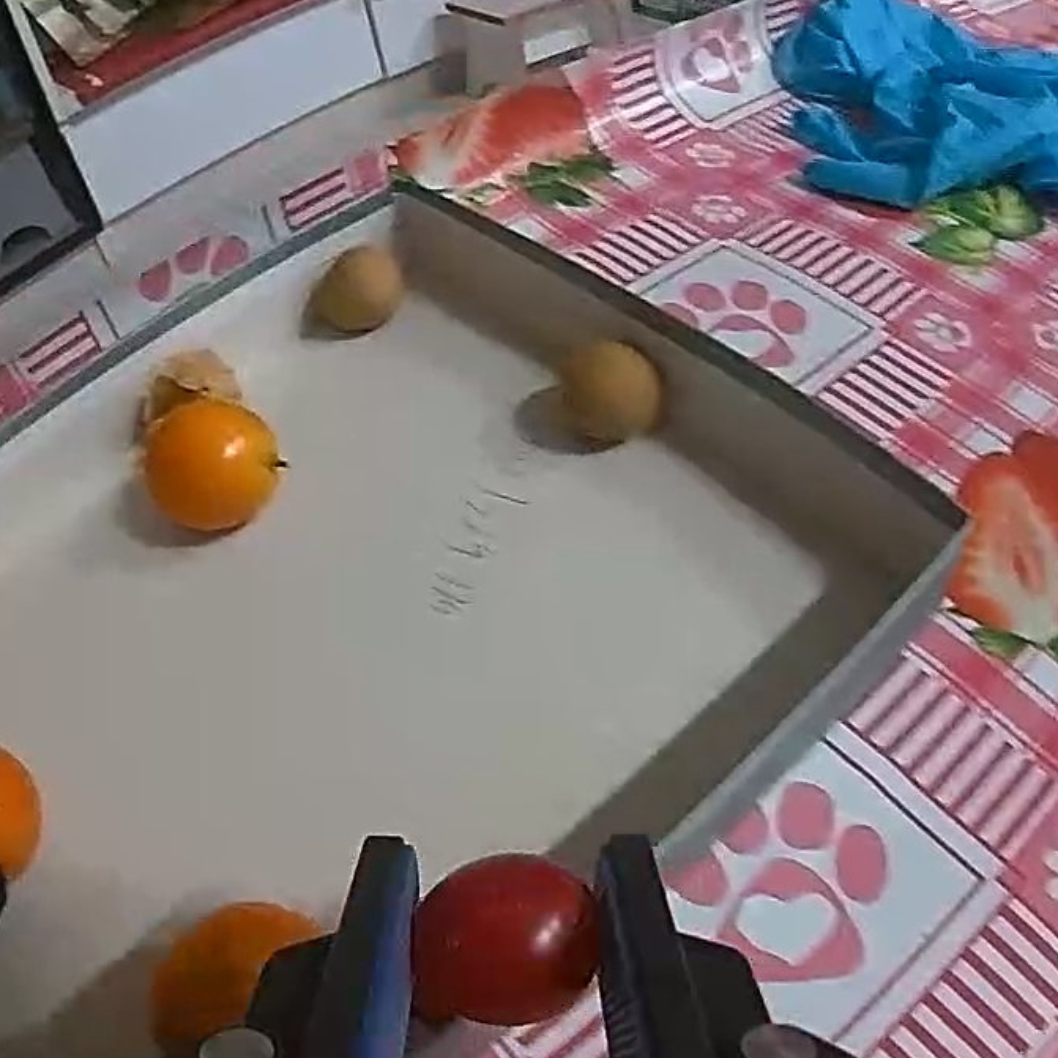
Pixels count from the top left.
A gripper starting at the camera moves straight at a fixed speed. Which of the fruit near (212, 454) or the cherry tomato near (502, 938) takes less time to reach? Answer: the cherry tomato
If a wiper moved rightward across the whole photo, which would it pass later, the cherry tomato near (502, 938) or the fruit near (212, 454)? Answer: the cherry tomato
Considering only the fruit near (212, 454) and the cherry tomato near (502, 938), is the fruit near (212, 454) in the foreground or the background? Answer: the background
